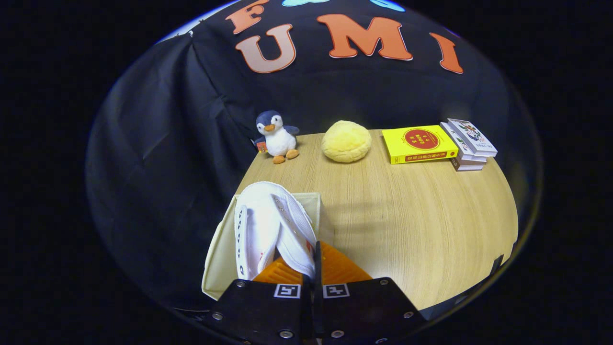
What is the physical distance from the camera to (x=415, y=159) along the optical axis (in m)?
0.433

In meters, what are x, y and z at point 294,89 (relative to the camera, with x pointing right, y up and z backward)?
(-0.082, 0.488, -0.632)

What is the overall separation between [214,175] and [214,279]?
86.8cm

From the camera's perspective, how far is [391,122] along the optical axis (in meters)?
0.627

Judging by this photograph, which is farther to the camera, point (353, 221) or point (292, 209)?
point (353, 221)

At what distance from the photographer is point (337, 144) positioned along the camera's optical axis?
1.537 ft

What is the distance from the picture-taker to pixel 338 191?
0.456 m

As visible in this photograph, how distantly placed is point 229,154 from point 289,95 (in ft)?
1.879

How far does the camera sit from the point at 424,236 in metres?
0.291

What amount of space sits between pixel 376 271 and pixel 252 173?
58.7 centimetres

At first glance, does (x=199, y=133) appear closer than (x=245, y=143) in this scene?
Yes

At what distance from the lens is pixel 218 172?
88.5 cm

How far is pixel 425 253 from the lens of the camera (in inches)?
10.18

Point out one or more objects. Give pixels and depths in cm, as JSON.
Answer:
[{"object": "yellow book", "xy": [419, 143], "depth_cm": 43.7}, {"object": "yellow bun-shaped cushion", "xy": [346, 141], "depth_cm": 45.8}, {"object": "wooden table", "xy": [407, 225], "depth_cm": 32.7}, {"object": "cream storage box", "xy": [218, 254], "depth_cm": 22.6}, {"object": "plush penguin", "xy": [276, 136], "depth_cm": 55.9}, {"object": "white shoe", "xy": [268, 225], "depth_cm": 12.5}]

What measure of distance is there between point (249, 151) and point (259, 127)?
0.500 m

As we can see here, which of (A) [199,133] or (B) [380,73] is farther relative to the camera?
(A) [199,133]

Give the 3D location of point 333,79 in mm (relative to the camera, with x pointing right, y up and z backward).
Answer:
(91, 493, -546)

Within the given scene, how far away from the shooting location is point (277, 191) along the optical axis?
15.8 cm
